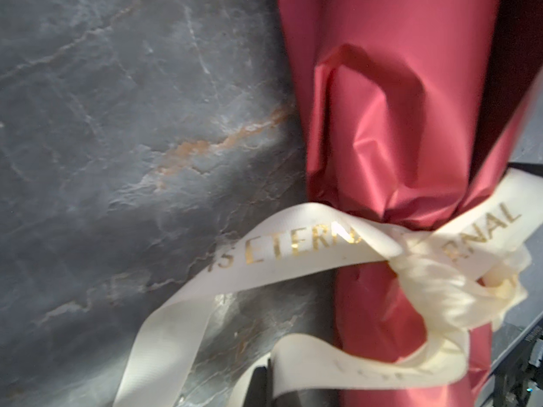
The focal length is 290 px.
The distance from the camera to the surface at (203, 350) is 12.7 cm.
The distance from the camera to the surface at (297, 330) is 15.6 cm.
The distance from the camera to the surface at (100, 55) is 9.6 cm.
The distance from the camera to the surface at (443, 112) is 9.2 cm.
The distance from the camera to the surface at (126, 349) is 10.9 cm.
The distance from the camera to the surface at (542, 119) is 31.1 cm.
